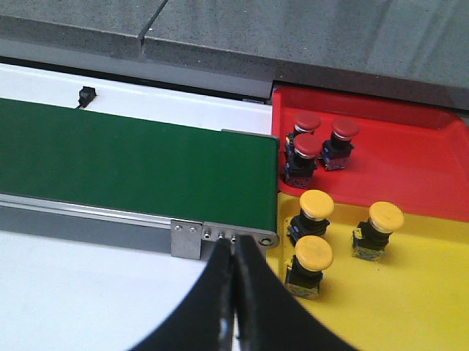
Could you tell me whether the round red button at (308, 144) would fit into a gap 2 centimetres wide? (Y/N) N
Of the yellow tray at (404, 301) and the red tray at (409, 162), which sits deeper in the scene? The red tray
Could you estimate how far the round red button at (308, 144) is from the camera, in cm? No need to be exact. 46 centimetres
